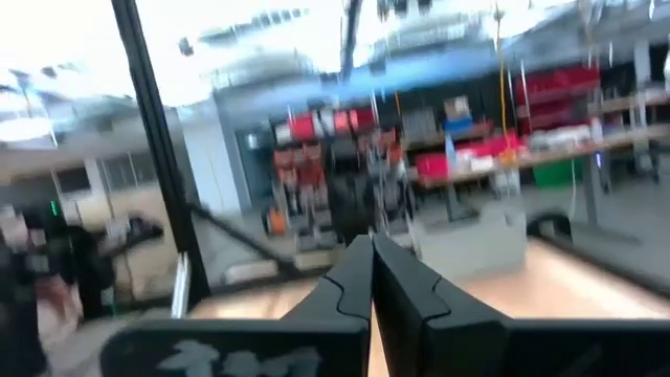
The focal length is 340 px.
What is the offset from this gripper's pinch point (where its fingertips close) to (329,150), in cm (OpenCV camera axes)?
(-2.4, -9.2, 51.3)

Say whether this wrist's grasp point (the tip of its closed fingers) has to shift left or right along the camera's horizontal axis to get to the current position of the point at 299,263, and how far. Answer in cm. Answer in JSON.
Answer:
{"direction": "left", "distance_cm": 9.5}

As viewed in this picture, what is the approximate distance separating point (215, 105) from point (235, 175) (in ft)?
3.18

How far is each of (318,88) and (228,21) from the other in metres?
1.30

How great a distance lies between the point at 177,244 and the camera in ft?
2.35

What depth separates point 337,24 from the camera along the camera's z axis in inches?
151.80

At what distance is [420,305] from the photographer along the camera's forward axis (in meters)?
0.06

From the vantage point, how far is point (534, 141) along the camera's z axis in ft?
8.42

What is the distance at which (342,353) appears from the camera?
35 millimetres

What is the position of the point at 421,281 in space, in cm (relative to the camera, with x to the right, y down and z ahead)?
(1.8, 1.9, 7.2)

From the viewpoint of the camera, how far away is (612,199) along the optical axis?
3.50 metres

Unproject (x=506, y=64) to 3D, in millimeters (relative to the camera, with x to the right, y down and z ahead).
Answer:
(2204, -1634, 4361)

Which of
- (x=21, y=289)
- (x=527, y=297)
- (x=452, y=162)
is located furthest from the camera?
(x=452, y=162)

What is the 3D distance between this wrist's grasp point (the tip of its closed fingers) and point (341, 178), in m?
0.46

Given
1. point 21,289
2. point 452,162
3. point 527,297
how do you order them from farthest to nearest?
point 452,162
point 21,289
point 527,297

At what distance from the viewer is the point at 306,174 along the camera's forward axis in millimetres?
2449

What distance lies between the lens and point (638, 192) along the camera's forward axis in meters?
3.56

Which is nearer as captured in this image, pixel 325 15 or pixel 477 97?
pixel 325 15

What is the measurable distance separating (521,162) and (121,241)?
2.35 metres

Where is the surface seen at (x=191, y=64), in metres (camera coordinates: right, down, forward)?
(-1.746, -1.510, 4.034)

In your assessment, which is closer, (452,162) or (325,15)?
(452,162)

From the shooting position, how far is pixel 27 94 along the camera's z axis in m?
3.64

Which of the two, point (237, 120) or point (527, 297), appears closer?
point (527, 297)

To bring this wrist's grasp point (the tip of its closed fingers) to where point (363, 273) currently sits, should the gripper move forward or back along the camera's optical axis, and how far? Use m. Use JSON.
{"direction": "back", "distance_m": 0.034}

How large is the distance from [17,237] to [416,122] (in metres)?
4.24

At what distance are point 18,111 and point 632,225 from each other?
613.5 centimetres

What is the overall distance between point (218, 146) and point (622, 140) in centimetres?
426.8
